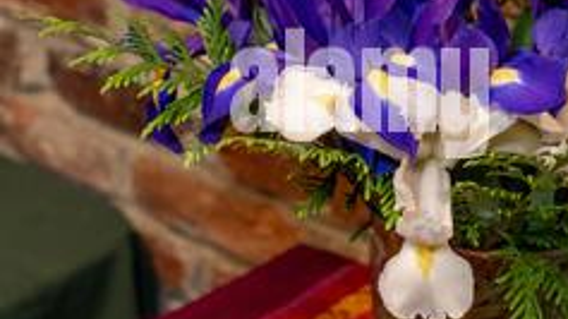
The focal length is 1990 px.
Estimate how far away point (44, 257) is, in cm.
144.3
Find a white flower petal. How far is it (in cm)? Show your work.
Location: (427, 284)
Edges: (379, 279), (473, 289)
Apparent size = √((473 − 379)² + (289 − 279)²) = 95 px
Physical size ≈ 4.7 cm
Depth = focal length × physical size ÷ apparent size = 1990 × 4.7 ÷ 95 = 98.5 cm
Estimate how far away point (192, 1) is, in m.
1.049
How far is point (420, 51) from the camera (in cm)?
97.2
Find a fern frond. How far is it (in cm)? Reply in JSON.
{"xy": [523, 303], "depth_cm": 101.4}
